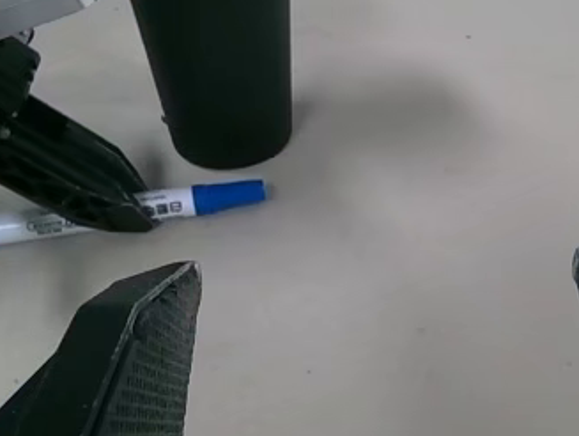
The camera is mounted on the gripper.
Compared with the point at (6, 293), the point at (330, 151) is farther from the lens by 57 mm.
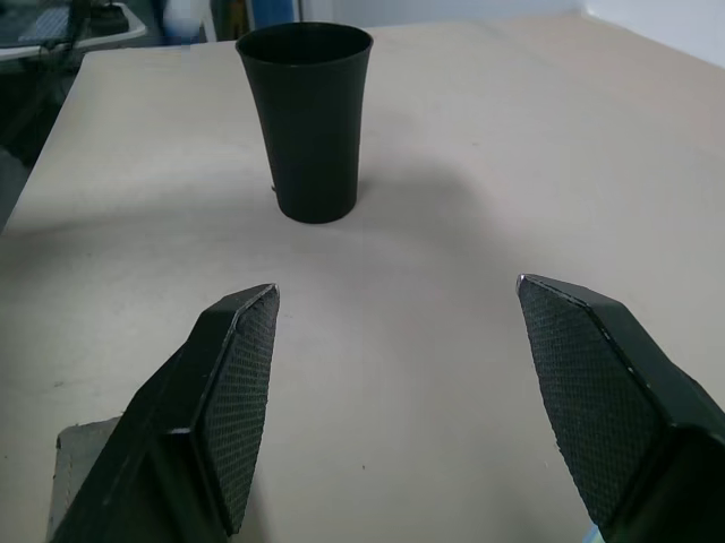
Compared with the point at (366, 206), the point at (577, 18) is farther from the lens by 418 mm.
